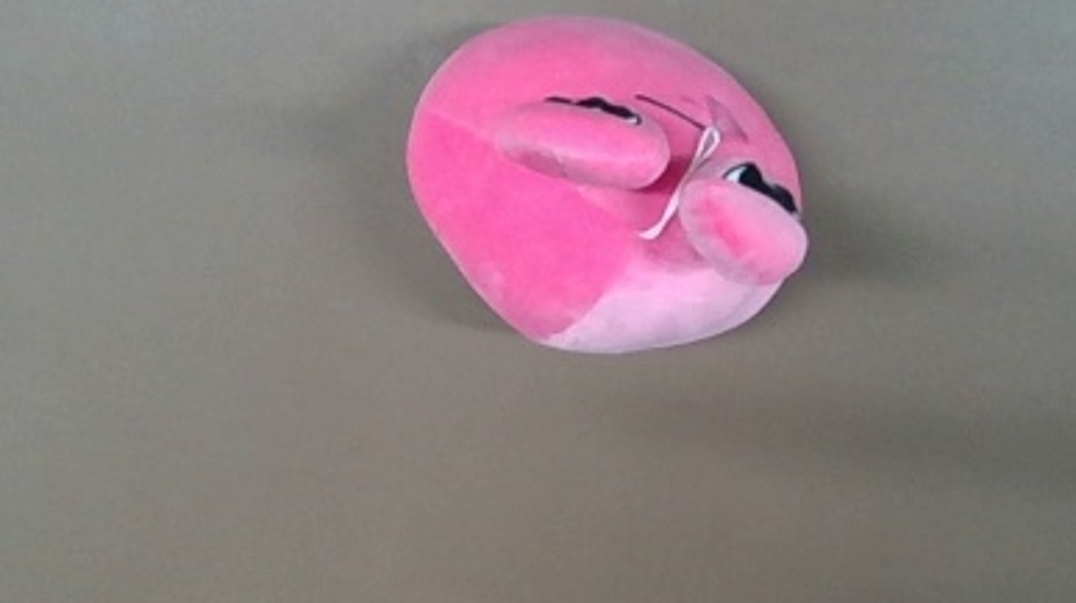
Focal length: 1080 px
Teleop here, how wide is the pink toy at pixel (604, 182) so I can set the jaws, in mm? 176 mm
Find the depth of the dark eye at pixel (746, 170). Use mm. 408 mm
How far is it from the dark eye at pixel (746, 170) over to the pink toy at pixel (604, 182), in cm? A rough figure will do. 6 cm
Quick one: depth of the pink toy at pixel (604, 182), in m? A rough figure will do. 0.38 m
